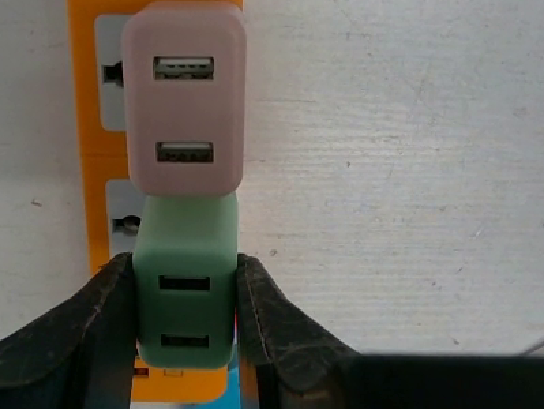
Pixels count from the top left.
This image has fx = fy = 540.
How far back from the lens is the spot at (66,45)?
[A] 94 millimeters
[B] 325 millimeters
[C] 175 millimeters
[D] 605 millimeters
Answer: C
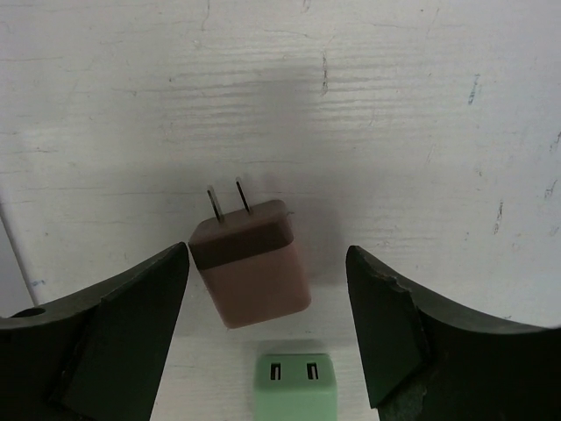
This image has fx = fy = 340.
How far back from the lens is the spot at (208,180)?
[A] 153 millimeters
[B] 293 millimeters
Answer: A
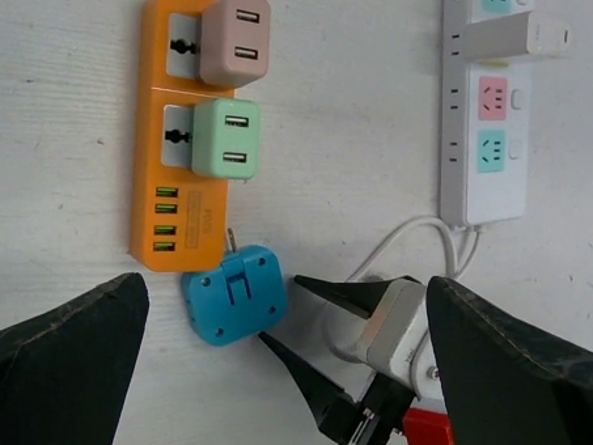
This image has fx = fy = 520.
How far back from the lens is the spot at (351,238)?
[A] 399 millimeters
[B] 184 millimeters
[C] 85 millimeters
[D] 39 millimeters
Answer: A
